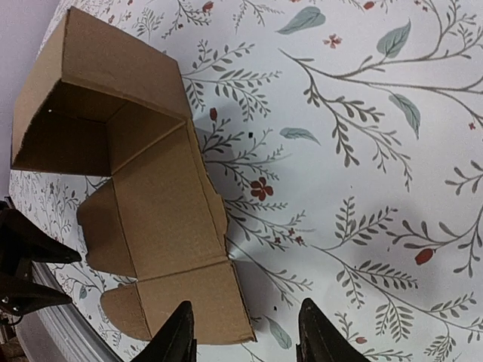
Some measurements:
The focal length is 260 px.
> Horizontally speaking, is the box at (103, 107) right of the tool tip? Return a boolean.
False
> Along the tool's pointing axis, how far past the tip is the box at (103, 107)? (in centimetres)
15.7
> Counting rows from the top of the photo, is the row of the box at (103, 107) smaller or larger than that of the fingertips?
Smaller
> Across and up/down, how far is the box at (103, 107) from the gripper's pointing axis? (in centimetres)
left: 13.0; up: 6.0
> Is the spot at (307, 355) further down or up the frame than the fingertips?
Down
